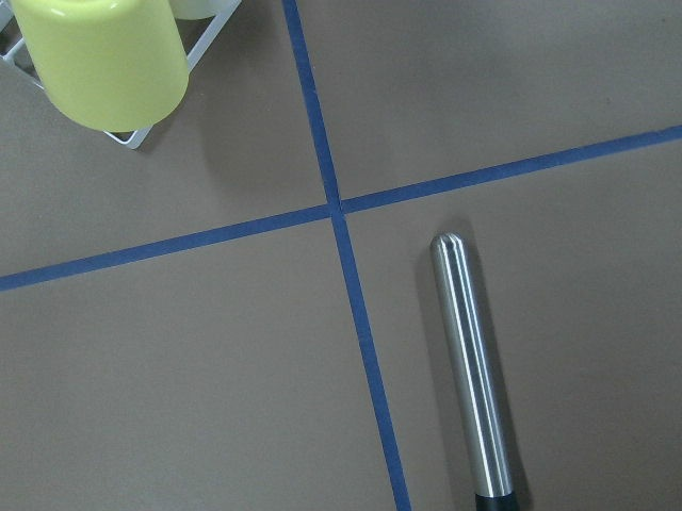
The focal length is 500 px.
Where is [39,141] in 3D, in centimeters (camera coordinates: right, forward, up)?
(-21.2, 34.8, 8.3)

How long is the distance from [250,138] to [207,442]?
21.4cm

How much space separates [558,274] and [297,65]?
0.770ft

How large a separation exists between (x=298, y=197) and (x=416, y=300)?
0.11 metres

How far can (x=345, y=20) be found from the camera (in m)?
0.35

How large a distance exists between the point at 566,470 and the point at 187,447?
0.26m

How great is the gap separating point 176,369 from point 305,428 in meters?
0.10

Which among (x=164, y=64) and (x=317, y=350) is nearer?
(x=164, y=64)

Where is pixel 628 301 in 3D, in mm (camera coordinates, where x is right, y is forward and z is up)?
(200, 346, -30)

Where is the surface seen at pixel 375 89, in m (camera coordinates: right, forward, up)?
(0.024, 0.350, 0.119)

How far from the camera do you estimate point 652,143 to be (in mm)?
349

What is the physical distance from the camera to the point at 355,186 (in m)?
0.35

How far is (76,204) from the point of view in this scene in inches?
13.65

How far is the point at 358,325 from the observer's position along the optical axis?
13.60 inches

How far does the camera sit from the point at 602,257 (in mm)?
347

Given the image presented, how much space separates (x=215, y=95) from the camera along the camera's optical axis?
0.35 metres

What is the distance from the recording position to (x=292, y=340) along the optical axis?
345 mm

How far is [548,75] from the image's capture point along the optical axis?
13.79 inches

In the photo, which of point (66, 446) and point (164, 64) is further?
point (66, 446)

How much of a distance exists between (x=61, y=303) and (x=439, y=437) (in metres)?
0.28
